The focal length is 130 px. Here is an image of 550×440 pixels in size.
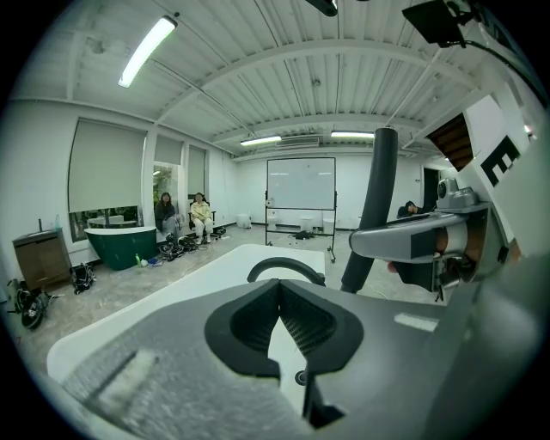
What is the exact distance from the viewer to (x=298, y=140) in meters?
3.159

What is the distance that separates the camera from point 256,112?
7.315 feet

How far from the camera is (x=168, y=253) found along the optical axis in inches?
68.22

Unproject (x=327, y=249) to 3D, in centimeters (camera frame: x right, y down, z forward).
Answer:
(97.8, 61.7, 233.2)

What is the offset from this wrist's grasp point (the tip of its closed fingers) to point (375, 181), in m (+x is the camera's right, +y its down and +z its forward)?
(0.099, -0.092, 0.008)

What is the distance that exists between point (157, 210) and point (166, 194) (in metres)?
0.389

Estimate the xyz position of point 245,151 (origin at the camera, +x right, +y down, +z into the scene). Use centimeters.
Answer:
(-112.8, -239.5, 436.6)

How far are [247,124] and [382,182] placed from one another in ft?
11.413

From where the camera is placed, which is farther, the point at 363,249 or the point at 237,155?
the point at 237,155

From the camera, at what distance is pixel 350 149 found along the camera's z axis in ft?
10.055

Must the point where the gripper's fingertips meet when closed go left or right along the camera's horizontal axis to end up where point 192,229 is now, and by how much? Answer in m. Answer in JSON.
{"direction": "left", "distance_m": 1.942}

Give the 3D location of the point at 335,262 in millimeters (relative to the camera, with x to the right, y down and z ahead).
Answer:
(924, 708, 1863)

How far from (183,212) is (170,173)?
40.07 inches

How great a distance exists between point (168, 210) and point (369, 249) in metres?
3.236

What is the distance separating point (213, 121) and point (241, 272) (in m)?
3.253

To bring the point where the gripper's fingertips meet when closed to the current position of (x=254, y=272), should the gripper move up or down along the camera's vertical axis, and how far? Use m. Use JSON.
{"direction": "down", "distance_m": 0.079}

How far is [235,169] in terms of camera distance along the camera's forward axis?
4.499 metres

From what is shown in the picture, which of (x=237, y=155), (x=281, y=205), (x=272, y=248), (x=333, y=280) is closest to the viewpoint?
(x=272, y=248)

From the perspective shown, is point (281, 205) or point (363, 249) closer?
point (363, 249)

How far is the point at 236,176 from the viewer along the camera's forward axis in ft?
15.001

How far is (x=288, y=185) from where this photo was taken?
7.003 ft

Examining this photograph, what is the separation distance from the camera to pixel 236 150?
4.144 m

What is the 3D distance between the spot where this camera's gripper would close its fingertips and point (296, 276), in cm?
89.4

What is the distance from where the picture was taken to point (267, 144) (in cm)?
373.7

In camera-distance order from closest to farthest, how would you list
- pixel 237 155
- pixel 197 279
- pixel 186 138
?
pixel 197 279
pixel 186 138
pixel 237 155

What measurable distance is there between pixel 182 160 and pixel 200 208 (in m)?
1.377

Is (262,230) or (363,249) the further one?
(262,230)
